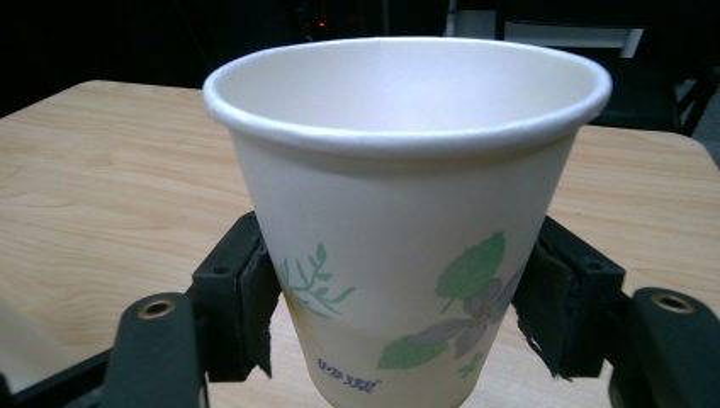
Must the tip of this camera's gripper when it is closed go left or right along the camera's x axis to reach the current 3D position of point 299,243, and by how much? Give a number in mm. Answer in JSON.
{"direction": "left", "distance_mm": 19}

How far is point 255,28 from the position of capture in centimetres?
157.3

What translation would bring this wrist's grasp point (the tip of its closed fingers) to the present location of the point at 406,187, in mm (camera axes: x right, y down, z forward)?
(-3, -9, -65)

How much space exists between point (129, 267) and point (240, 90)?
25.3cm

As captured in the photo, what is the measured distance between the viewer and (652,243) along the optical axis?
25.2 centimetres

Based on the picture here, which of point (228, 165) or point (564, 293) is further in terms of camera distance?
point (228, 165)

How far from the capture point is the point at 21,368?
0.519 ft

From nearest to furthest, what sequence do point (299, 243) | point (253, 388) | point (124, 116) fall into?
point (299, 243) → point (253, 388) → point (124, 116)

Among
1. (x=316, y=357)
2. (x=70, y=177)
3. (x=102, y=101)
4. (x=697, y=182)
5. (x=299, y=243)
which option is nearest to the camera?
(x=299, y=243)

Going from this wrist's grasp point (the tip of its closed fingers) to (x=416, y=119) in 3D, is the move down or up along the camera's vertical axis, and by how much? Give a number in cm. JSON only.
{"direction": "up", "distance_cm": 2.9}

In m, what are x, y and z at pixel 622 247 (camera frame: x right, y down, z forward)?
(0.180, 0.030, 0.251)

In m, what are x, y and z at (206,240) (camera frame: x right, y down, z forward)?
(-0.119, 0.029, 0.286)

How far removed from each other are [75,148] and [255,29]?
4.439 ft

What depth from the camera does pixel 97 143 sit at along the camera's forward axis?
420 mm

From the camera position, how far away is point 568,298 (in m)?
0.071

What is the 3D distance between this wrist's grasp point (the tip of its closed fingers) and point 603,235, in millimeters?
223

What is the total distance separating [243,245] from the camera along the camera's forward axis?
0.260ft

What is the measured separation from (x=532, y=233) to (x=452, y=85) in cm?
4.6

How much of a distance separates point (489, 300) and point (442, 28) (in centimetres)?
194.8

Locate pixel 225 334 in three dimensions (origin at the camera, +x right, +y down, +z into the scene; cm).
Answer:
(-2.6, 2.5, 7.0)

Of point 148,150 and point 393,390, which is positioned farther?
point 148,150

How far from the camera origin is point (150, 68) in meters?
1.356

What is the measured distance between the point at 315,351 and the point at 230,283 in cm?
2.6

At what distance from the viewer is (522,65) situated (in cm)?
8.0

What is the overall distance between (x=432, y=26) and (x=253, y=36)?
0.844 meters

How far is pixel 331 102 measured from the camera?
0.314 ft

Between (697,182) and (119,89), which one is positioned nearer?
(697,182)
